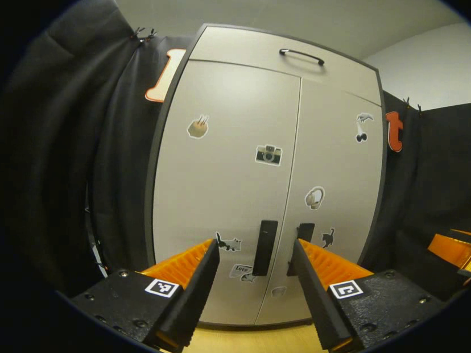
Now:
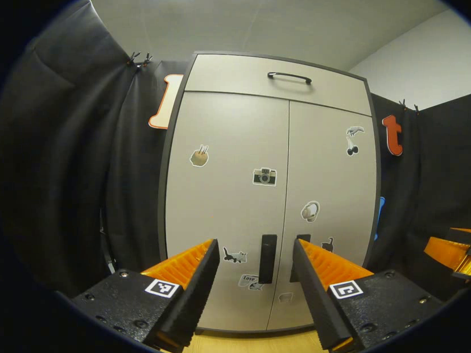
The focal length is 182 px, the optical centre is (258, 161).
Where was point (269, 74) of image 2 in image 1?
[281, 51]
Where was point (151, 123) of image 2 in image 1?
[147, 96]
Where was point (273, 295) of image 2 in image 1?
[266, 289]
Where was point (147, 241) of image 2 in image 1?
[133, 222]
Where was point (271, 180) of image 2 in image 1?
[275, 159]
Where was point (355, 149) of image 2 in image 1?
[364, 136]
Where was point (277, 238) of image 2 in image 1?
[277, 225]
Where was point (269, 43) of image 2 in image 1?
[278, 29]
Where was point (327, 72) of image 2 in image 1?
[340, 57]
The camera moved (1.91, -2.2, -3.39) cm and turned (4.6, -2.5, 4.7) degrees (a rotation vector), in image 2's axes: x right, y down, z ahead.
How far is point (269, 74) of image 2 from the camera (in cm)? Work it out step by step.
In image 1: (281, 51)
Lens distortion: too large to triangulate
Depth by eye ≈ 39.3 cm
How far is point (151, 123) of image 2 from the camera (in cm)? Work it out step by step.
In image 1: (147, 96)
Lens distortion: too large to triangulate
Depth by eye ≈ 64.7 cm
